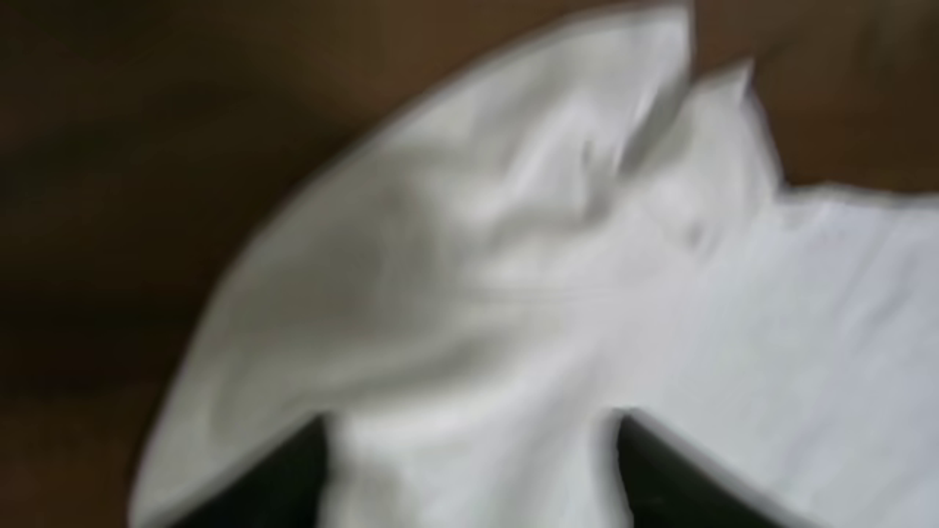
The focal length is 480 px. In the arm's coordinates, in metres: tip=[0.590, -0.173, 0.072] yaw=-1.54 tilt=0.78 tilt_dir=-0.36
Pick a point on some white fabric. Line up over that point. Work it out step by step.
White fabric: at (552, 263)
Going straight down, the gripper lands at: (394, 414)
Error right in the picture ≈ 0.060 m
Error up in the picture ≈ 0.057 m
Picture right, in the arm's axes = (cos(yaw), sin(yaw)) = (cos(-1.54), sin(-1.54)) = (0.031, -1.000)
Picture up, in the arm's axes = (-sin(yaw), cos(yaw)) = (1.000, 0.031)
Move = error right * picture right + error up * picture up = 0.060 * (0.031, -1.000) + 0.057 * (1.000, 0.031) = (0.059, -0.058) m
New position = tip + move = (0.590, -0.173) + (0.059, -0.058) = (0.649, -0.231) m
Length of the move = sqrt(0.059^2 + (-0.058)^2) = 0.083 m
Lined up already (within 0.02 m)? 0.083 >= 0.02, so no
